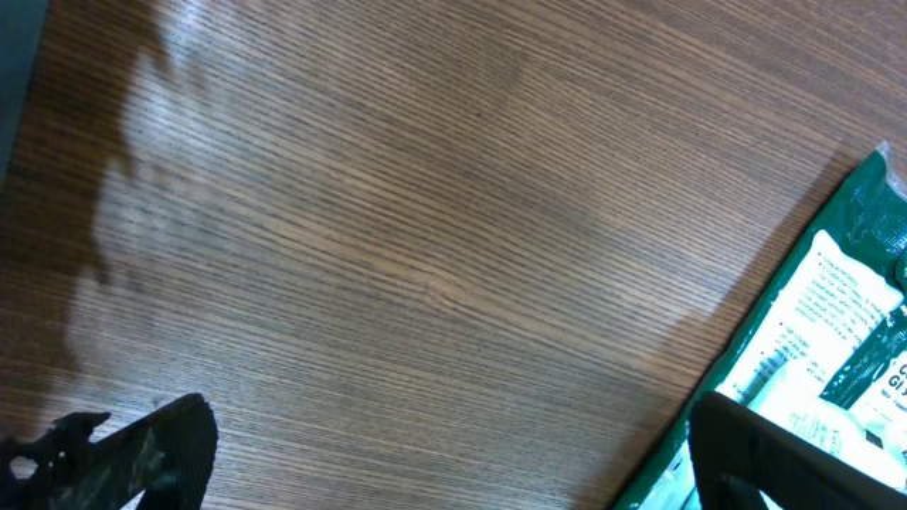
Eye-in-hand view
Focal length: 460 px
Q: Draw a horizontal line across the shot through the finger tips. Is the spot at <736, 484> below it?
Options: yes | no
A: yes
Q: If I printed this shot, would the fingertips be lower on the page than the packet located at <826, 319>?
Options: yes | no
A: yes
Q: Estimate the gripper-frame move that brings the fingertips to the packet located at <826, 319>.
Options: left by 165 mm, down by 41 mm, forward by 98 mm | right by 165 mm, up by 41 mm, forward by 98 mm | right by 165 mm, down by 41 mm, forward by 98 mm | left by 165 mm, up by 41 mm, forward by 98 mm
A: right by 165 mm, down by 41 mm, forward by 98 mm
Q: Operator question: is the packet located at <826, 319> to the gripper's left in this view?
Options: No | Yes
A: No
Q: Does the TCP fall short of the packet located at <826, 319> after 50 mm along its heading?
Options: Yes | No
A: Yes
